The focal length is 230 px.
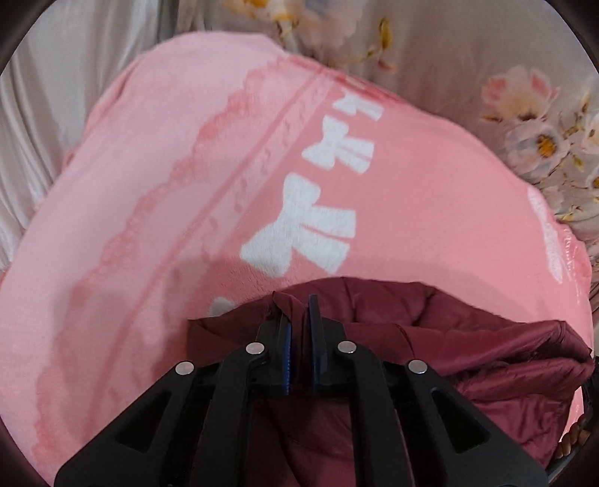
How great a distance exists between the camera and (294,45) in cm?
34.8

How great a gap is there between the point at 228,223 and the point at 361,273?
124mm

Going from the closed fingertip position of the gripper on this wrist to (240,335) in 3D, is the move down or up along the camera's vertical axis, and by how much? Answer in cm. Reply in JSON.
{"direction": "down", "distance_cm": 2.3}

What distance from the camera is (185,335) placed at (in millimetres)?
139

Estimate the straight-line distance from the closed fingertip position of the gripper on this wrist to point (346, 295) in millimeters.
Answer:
53

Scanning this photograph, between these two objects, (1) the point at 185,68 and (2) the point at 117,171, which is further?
(1) the point at 185,68

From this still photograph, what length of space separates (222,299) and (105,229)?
0.143 metres

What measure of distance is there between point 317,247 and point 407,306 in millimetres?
92

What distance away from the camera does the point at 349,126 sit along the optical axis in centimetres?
31.3

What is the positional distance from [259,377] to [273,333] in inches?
0.91

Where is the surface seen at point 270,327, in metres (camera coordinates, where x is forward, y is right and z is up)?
(0.091, -0.012, -0.035)

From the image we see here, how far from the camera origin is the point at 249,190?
222 mm

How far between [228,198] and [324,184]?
102mm

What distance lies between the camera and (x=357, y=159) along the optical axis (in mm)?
283

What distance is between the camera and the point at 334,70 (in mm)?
377

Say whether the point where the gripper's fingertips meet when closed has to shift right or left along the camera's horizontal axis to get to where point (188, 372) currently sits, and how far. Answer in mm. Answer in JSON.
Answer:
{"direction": "left", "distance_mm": 34}

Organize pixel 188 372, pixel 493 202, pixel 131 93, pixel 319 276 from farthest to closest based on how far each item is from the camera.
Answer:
pixel 493 202 → pixel 131 93 → pixel 319 276 → pixel 188 372

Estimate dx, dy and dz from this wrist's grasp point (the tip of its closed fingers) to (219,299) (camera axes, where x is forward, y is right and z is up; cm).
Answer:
(2.8, -5.7, -0.6)

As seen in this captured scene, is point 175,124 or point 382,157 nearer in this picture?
point 175,124

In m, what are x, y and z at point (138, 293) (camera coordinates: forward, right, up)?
(0.146, -0.125, -0.039)

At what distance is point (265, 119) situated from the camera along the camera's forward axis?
265 mm

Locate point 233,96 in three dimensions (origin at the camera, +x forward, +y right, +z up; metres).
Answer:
(0.249, -0.086, 0.192)

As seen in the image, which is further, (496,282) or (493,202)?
(493,202)

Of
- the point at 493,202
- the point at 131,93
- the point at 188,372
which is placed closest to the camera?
the point at 188,372

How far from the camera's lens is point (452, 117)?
0.377m

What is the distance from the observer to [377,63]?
13.22 inches

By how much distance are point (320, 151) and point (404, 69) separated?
0.294 metres
